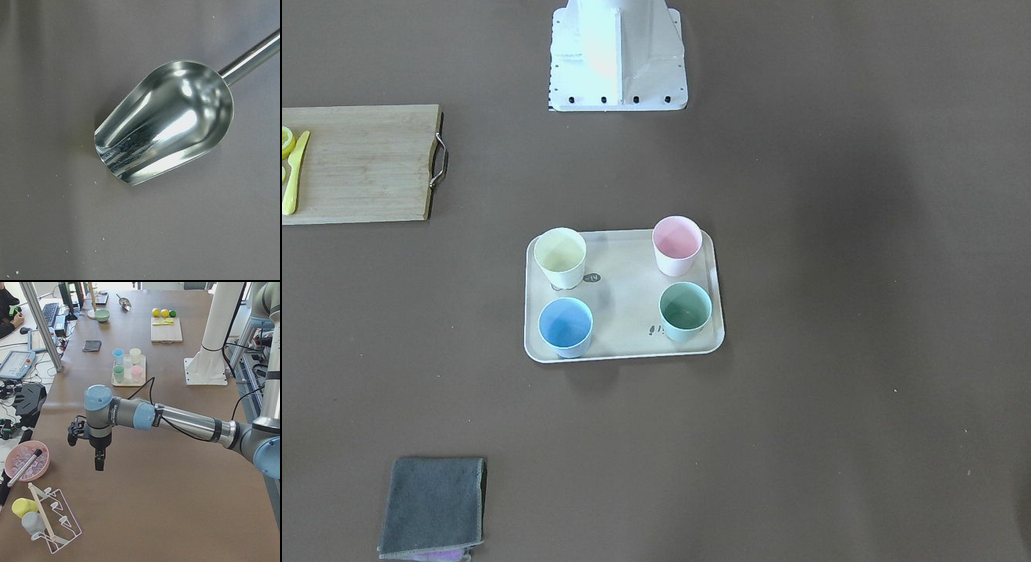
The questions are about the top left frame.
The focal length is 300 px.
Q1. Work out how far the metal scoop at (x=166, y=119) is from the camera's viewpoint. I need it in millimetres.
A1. 313 millimetres

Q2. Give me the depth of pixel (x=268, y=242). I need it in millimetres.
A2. 351 millimetres

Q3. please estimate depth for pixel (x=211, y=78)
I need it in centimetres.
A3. 29.9 centimetres

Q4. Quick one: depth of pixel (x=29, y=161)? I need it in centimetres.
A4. 32.7 centimetres

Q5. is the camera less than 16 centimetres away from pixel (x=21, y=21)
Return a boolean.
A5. false

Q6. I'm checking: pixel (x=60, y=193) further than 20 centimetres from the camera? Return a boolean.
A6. true

